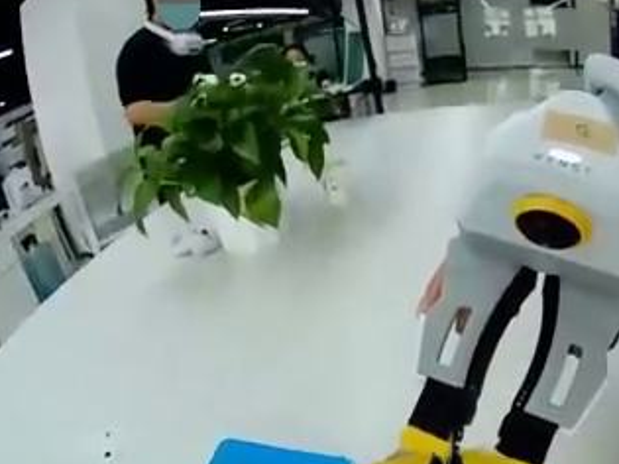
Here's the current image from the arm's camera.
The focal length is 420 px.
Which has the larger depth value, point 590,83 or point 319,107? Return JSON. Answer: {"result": "point 319,107"}
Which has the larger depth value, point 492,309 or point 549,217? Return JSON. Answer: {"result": "point 492,309"}
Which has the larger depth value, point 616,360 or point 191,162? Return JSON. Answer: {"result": "point 191,162"}
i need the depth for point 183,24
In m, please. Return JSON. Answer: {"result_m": 1.414}
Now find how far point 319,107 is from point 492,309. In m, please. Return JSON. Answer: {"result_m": 0.569}
